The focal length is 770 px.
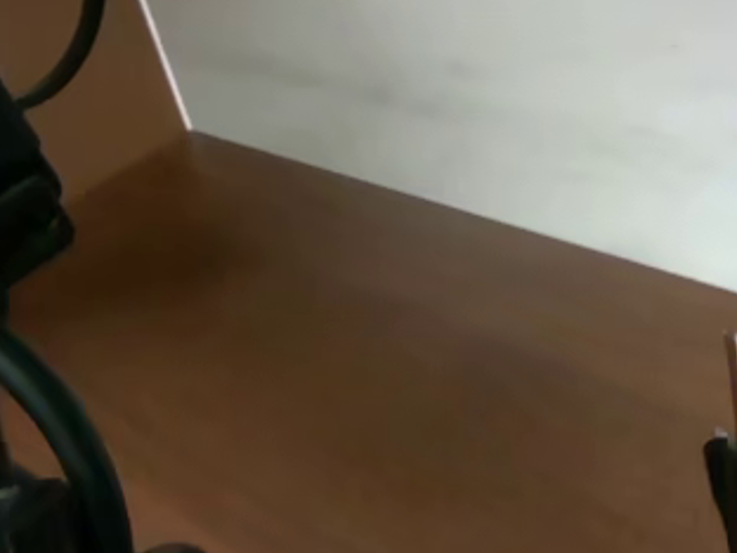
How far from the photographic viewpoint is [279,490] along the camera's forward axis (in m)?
0.610

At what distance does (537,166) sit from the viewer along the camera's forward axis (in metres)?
0.741

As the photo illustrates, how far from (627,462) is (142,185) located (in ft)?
2.410

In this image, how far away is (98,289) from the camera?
2.871 ft

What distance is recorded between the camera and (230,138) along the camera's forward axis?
43.08 inches

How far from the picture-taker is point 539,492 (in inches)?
21.84

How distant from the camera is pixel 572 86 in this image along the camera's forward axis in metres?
0.657

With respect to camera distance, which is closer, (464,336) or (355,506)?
(355,506)

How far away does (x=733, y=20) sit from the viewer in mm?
527

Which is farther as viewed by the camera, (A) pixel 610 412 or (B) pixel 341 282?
(B) pixel 341 282

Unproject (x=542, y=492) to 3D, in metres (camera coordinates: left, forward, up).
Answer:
(-0.128, 0.554, -0.158)

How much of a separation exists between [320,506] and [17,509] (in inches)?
20.56

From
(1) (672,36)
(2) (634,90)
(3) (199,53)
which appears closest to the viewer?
(1) (672,36)

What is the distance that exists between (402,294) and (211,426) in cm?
21.7

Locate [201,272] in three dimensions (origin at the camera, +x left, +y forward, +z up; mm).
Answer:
(178, 860, 4)

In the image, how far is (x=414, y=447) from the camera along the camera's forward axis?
2.013 feet

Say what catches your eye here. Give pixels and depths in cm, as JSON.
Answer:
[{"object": "white wall", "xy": [700, 29], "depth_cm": 54.9}]

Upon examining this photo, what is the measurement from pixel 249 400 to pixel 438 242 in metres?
0.261
